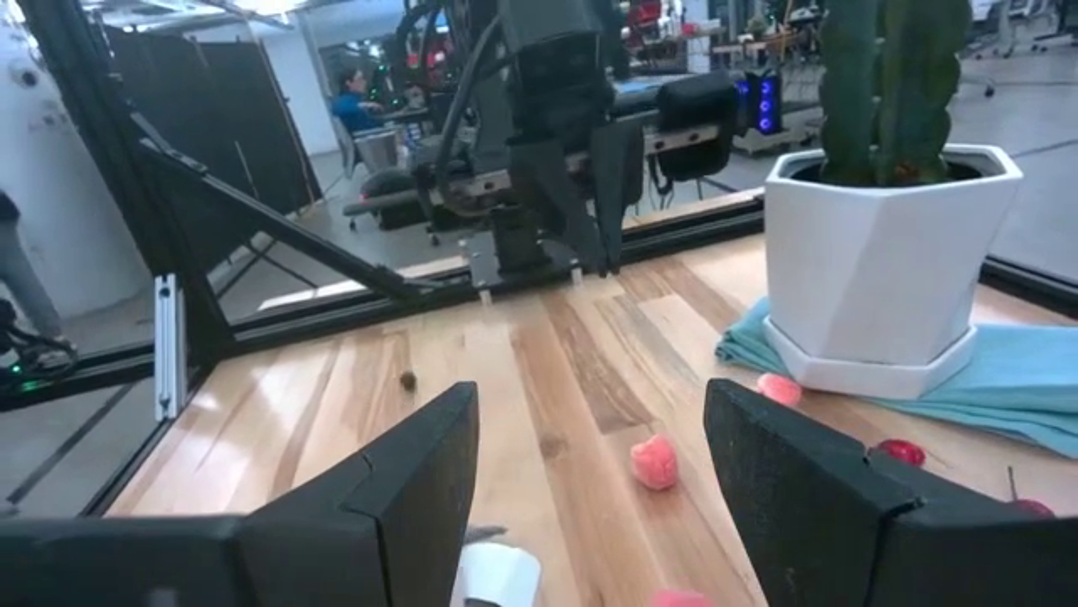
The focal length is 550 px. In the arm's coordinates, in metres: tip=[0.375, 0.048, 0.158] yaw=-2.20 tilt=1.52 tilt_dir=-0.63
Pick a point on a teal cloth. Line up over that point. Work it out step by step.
Teal cloth: pixel (1008, 397)
Where the gripper would land: below the image
Offset right in the image ~ 0.246 m
Offset up in the image ~ 0.178 m
Image right, in the arm's axes = (cos(yaw), sin(yaw)) = (cos(-2.20), sin(-2.20)) = (-0.589, -0.808)
Image up, in the arm's axes = (-sin(yaw), cos(yaw)) = (0.808, -0.589)
Move = offset right * image right + offset up * image up = 0.246 * (-0.589, -0.808) + 0.178 * (0.808, -0.589) = (-0.001, -0.304) m
Target = tip + move = (0.375, 0.048) + (-0.001, -0.304) = (0.374, -0.256) m
Length of the move = sqrt((-0.001)**2 + (-0.304)**2) = 0.304 m
Lined up to begin with (within 0.02 m)? 0.304 >= 0.02, so no
